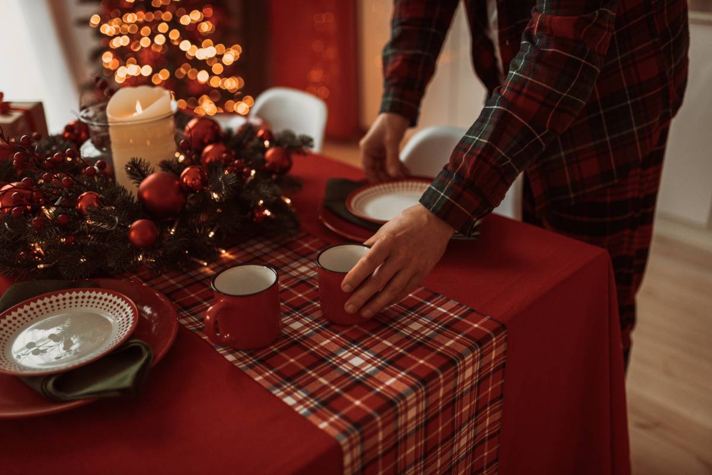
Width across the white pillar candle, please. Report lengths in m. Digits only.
0.09
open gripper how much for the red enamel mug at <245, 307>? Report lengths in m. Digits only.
0.08
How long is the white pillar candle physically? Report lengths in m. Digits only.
0.15
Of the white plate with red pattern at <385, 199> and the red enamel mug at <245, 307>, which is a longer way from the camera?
white plate with red pattern
